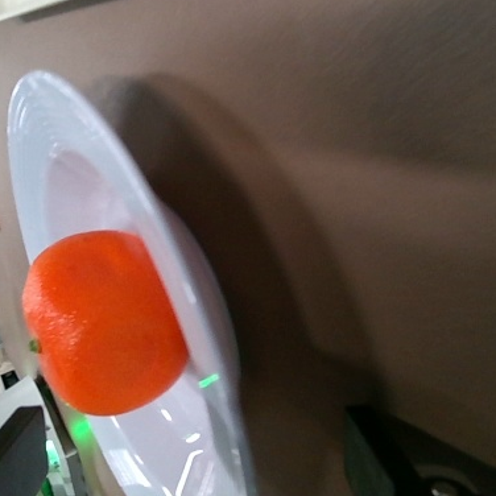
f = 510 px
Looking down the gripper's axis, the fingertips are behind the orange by 0.8 inches.
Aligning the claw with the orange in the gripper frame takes 1.3 inches left and 0.9 inches up.
